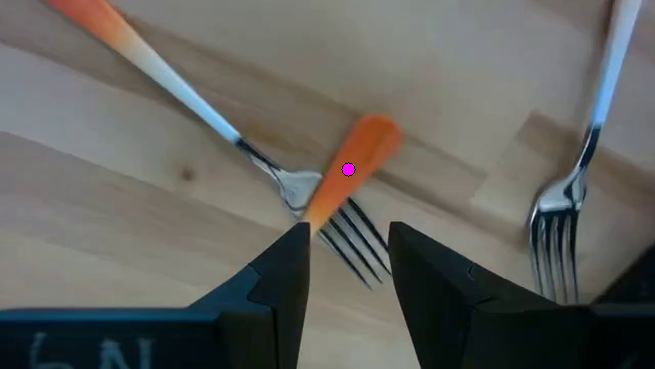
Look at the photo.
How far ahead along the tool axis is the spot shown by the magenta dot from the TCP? 2.9 cm
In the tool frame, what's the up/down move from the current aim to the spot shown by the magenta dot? up by 1.4 cm
